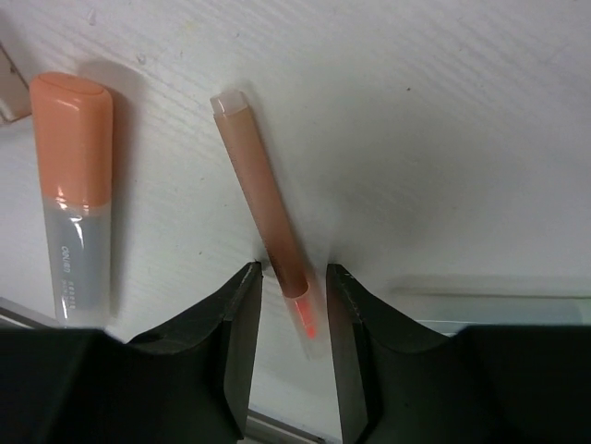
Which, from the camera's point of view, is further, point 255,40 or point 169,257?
point 169,257

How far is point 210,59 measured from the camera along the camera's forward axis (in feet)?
0.368

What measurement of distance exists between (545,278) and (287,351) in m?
0.114

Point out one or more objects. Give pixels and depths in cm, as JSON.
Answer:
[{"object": "thin brownish pen", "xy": [263, 185], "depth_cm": 12.8}, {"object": "orange highlighter", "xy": [72, 185], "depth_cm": 12.1}]

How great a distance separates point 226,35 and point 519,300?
14.4cm

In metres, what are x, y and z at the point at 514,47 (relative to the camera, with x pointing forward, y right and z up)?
(0.102, 0.063, 0.049)

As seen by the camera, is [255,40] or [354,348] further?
[255,40]

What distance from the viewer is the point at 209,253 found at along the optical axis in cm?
15.1

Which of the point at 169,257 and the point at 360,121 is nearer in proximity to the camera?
the point at 360,121

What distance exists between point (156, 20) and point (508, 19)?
0.331 feet

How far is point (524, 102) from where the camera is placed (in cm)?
10.9

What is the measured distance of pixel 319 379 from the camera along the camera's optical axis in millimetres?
185

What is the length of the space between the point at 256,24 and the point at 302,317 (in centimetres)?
11.4

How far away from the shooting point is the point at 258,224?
13.8cm

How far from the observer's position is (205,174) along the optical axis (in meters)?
0.132

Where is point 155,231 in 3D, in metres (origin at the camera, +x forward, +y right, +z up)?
(0.148, -0.056, -0.005)

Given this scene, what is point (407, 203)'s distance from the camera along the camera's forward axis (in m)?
0.130

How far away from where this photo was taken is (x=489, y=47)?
10.3cm
